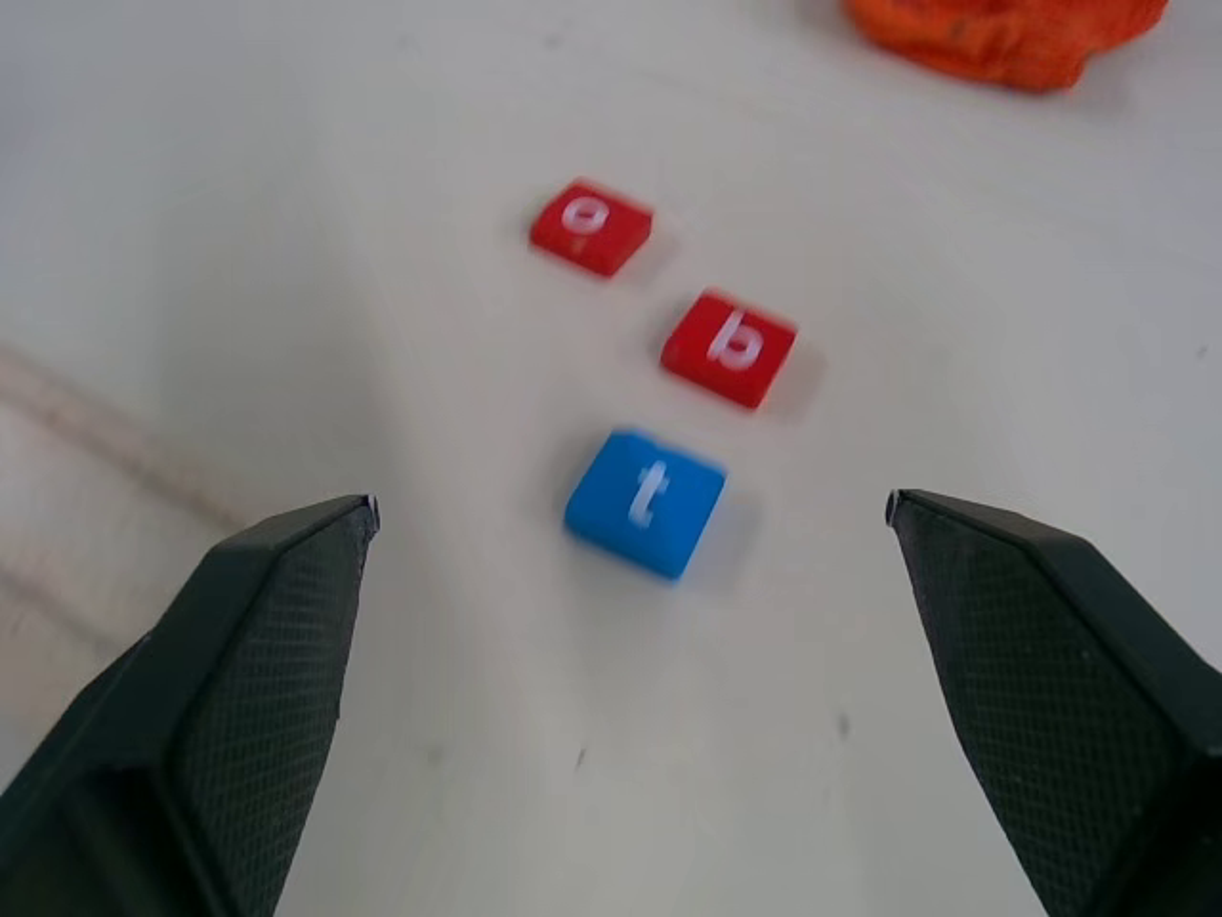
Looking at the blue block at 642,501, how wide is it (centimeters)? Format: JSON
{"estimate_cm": 3.3}
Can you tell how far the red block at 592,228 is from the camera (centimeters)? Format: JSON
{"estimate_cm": 25.0}
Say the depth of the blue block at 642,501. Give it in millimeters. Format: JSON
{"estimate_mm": 188}
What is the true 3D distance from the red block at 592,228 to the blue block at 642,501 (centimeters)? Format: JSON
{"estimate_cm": 10.8}
